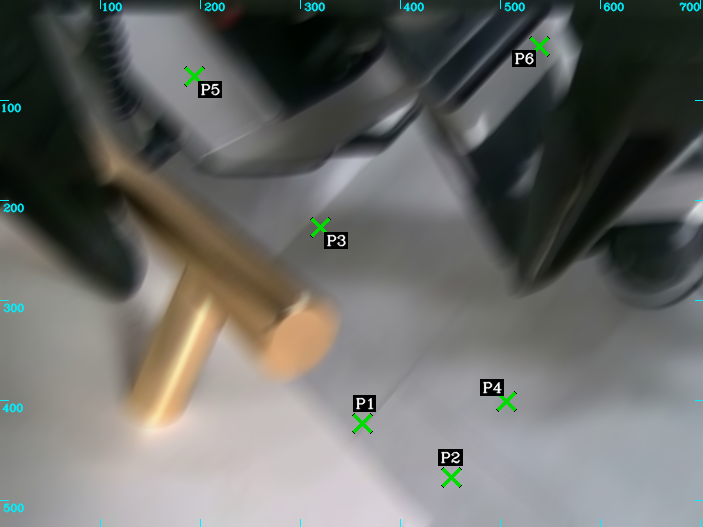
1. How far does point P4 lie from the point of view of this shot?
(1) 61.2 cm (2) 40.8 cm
1
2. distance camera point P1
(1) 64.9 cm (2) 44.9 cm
1
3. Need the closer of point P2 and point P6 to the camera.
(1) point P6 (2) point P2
1
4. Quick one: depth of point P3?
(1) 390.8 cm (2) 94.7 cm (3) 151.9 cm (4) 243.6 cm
2
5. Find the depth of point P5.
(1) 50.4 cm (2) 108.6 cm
1
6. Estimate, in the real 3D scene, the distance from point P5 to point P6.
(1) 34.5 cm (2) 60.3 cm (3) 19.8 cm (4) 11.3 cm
1
